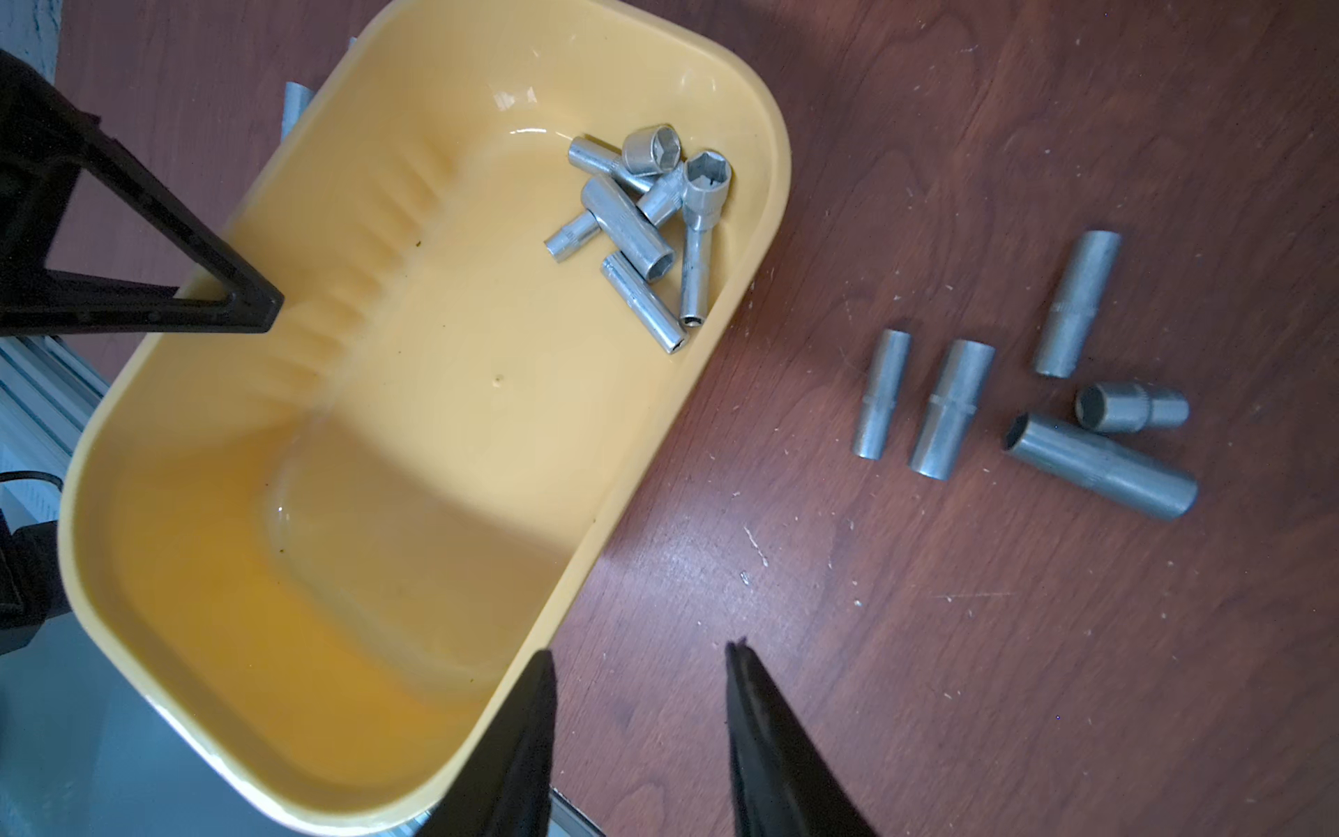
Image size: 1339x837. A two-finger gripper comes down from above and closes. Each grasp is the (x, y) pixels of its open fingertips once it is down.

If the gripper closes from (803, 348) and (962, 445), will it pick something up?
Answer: No

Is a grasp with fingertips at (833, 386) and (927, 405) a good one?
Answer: No

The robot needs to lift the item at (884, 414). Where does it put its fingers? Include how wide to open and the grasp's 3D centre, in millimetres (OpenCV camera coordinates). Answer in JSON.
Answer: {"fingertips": [[850, 480], [909, 303]], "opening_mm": 67, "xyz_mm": [89, -7, 183]}

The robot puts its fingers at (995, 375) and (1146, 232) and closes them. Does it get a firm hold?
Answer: No

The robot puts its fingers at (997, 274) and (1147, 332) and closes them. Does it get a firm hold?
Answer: Yes

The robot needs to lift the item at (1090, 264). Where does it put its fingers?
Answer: [[1010, 296], [1129, 321]]

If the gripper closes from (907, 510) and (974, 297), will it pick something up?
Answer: Yes

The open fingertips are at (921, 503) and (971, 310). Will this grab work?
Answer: Yes

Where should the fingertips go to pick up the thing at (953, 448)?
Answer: [[910, 506], [983, 304]]

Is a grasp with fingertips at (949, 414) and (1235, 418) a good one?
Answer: No

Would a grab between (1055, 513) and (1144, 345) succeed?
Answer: Yes

